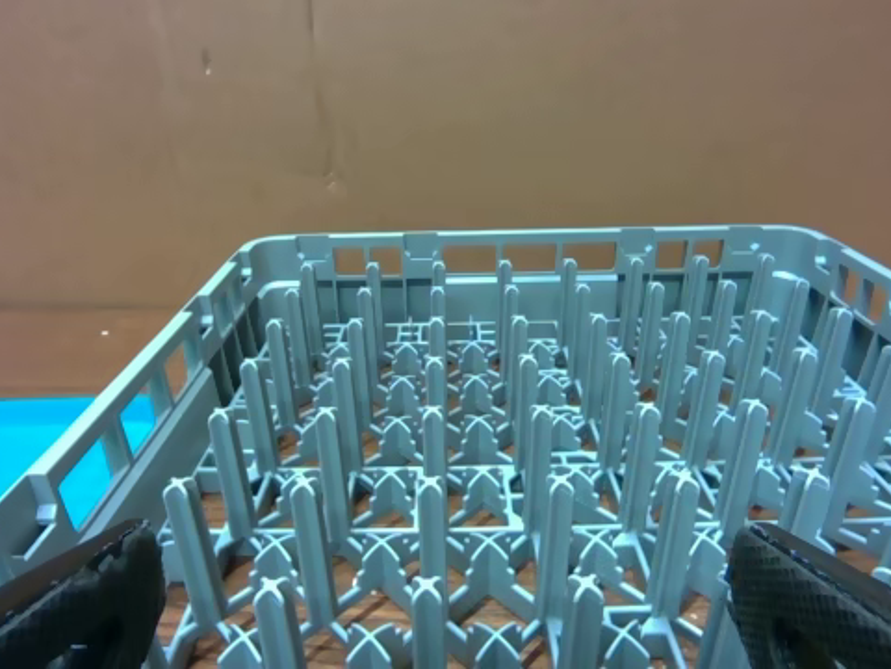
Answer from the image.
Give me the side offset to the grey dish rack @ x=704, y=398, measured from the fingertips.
Roughly 14.9cm to the right.
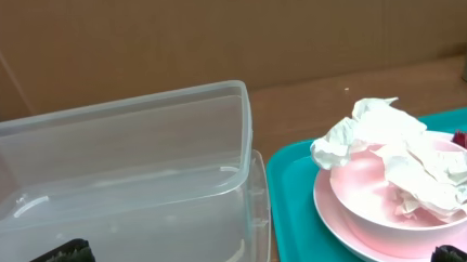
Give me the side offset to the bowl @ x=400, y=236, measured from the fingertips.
Roughly 9.5cm to the right.
